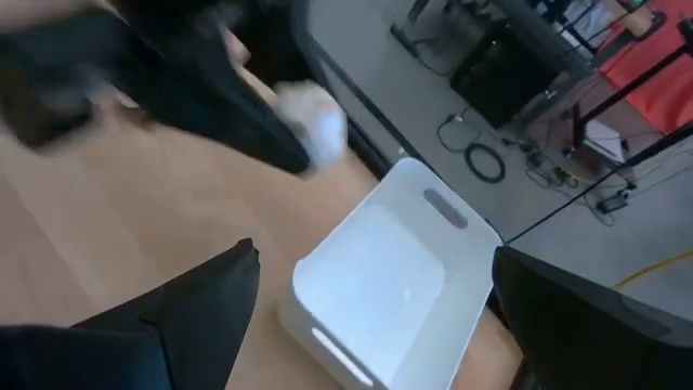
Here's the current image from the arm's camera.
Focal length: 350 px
**Question:** you're the gripper. is the white basket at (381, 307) less than 5 inches from your fingertips? Answer yes or no.
**Answer:** no

